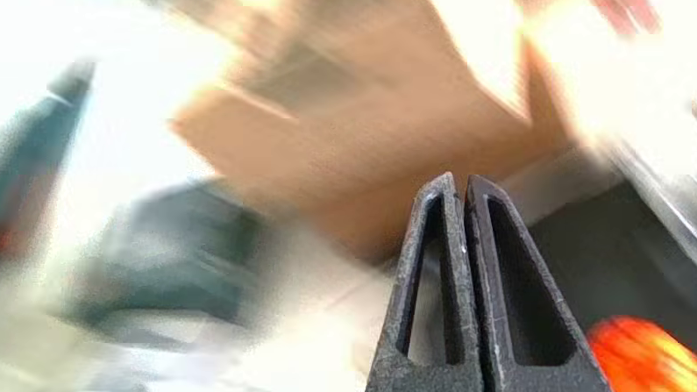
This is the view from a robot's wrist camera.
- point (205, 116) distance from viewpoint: 465 mm.
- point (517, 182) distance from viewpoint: 536 mm.
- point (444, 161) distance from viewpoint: 503 mm.
